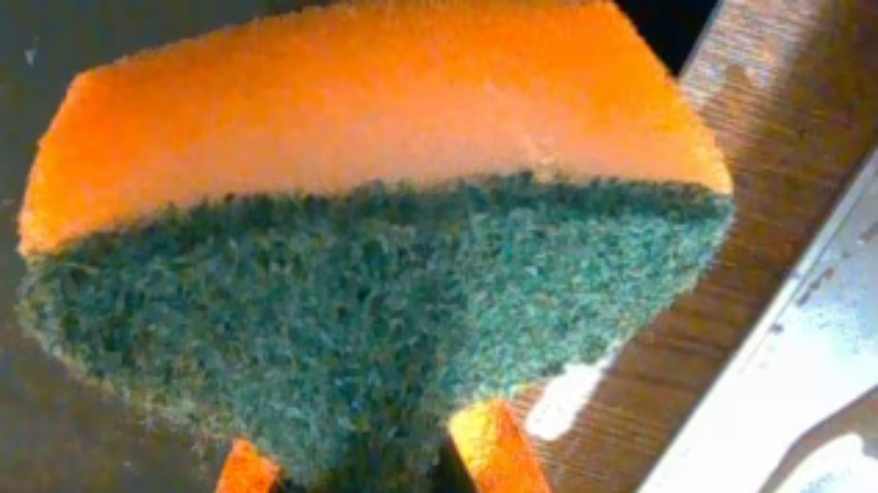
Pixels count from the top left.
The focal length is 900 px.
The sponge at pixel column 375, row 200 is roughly 50 mm across.
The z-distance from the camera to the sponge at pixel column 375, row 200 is 61 mm.
